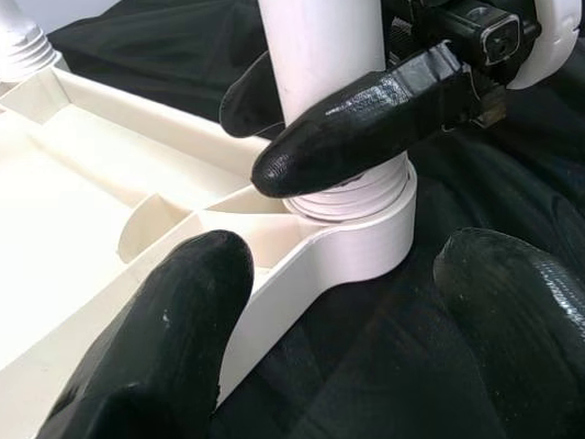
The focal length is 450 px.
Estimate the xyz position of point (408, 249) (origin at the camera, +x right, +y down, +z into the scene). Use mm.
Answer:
(53, 14, 199)

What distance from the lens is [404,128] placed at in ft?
0.401

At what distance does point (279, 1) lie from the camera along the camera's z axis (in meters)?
0.125

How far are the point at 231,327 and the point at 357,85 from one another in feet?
0.244

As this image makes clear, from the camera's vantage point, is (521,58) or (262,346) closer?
(521,58)

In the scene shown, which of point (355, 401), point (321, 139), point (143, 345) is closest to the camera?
point (143, 345)

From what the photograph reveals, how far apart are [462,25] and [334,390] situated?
134 mm

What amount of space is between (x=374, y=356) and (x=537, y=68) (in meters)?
0.119

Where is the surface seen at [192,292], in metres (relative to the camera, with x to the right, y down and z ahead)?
(-0.016, 0.012, 0.073)

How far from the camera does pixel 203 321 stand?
7.1cm

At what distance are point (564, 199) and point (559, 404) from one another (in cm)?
17.7

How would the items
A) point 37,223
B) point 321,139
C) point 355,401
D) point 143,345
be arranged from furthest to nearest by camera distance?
point 37,223 → point 355,401 → point 321,139 → point 143,345

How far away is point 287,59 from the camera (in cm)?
13.3

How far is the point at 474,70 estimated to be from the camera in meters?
0.122

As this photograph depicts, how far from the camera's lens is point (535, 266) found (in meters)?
0.071

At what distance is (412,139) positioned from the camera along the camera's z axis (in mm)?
127

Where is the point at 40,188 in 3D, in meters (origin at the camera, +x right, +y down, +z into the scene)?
(-0.162, -0.020, 0.289)

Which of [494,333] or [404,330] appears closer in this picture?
[494,333]

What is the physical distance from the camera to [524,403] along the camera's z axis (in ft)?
0.218

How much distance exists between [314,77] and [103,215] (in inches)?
6.82

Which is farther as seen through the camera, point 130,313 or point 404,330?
point 404,330

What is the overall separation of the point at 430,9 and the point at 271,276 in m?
0.103

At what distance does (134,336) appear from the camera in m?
0.063
